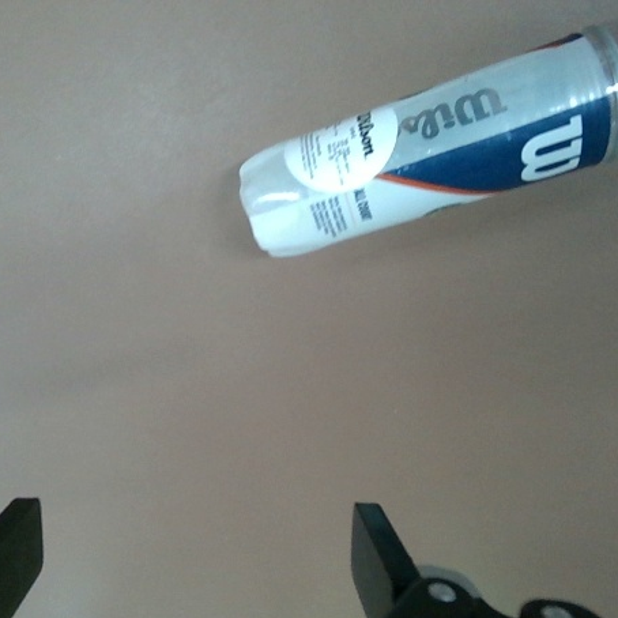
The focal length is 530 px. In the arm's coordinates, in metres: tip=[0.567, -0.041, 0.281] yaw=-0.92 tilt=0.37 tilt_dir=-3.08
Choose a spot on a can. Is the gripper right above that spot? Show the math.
Can: pixel (543, 115)
Where the gripper would land: (293, 274)
Error right in the image: about 0.139 m
Error up in the image: about 0.118 m
Image right, in the arm's axes = (cos(yaw), sin(yaw)) = (cos(-0.92), sin(-0.92)) = (0.606, -0.796)
Image up, in the arm's axes = (-sin(yaw), cos(yaw)) = (0.796, 0.606)
Move = error right * image right + error up * image up = 0.139 * (0.606, -0.796) + 0.118 * (0.796, 0.606) = (0.178, -0.039) m
Goal = tip + move = (0.567, -0.041) + (0.178, -0.039) = (0.745, -0.080) m
Distance to move = sqrt(0.178^2 + (-0.039)^2) = 0.182 m
Lined up (within 0.02 m)? 0.182 >= 0.02, so no
